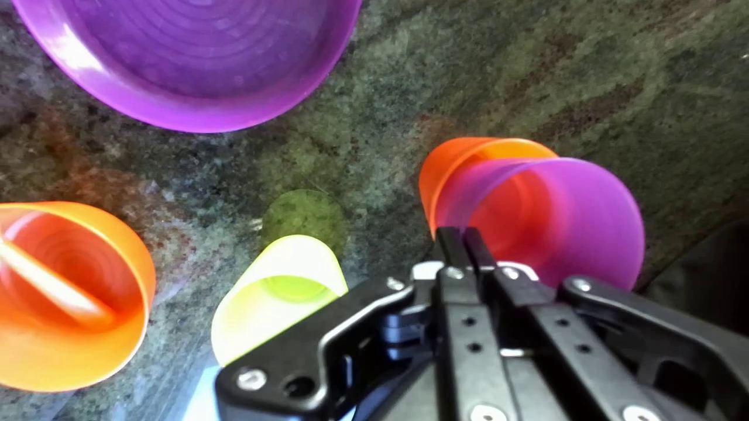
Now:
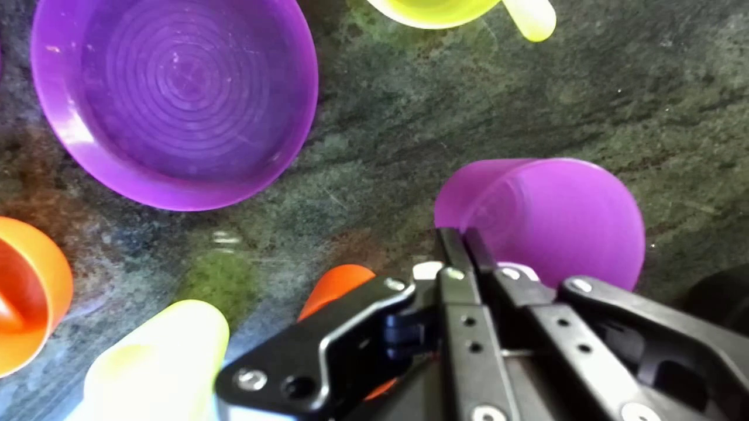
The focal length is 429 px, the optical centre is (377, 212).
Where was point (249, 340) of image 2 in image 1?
[360, 265]
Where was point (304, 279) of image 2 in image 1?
[402, 176]
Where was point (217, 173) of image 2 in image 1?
[268, 76]
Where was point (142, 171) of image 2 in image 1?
[182, 101]
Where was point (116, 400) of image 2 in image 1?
hidden
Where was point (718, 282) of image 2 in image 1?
out of view
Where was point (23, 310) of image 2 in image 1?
[110, 302]
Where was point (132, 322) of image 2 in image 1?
[228, 282]
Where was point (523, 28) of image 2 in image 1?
out of view
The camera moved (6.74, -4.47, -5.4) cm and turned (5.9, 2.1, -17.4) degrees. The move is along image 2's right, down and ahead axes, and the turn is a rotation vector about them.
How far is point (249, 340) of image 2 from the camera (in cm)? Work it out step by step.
Match in image 1: (360, 265)
Lens distortion: small
Without the rotation = (360, 265) rotated by (-5.9, -2.1, 17.4) degrees = (322, 300)
Disparity in x = 322 - 249 = 73 px
Pixels from centre = 322 - 377 = -55 px
Depth = (focal length * move right - pixels from centre * move ahead) / disparity = (429 * 6.74 - (-55) * (-5.4)) / 73 = (2891.46 - 297) / 73 = 2594.46 / 73 = 35.5 cm
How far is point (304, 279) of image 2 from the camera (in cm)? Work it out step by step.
Match in image 1: (402, 176)
Lens distortion: small
Without the rotation = (402, 176) rotated by (-5.9, -2.1, 17.4) degrees = (389, 226)
Disparity in x = 389 - 304 = 85 px
Pixels from centre = 389 - 377 = 12 px
Depth = (focal length * move right - pixels from centre * move ahead) / disparity = (429 * 6.74 - 12 * (-5.4)) / 85 = (2891.46 - (-64.8)) / 85 = 2956.26 / 85 = 34.8 cm
